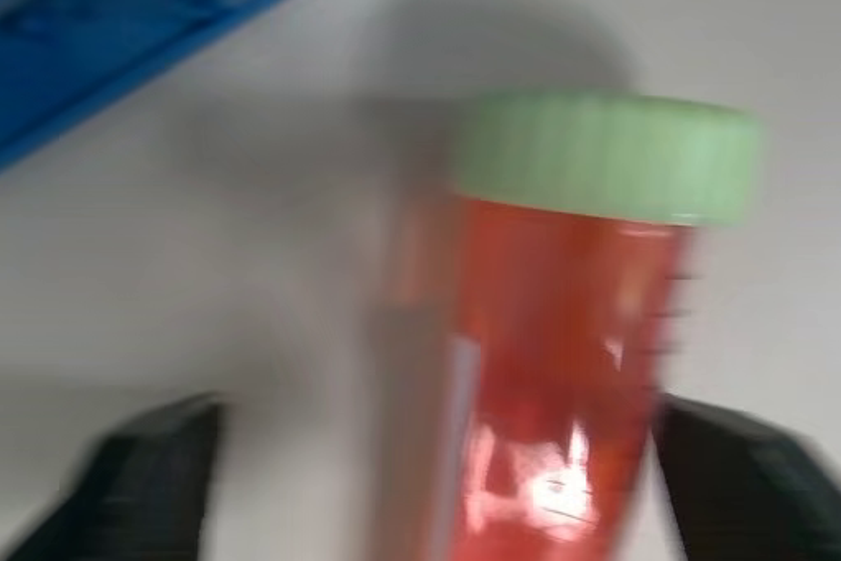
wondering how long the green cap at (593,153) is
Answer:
4 centimeters
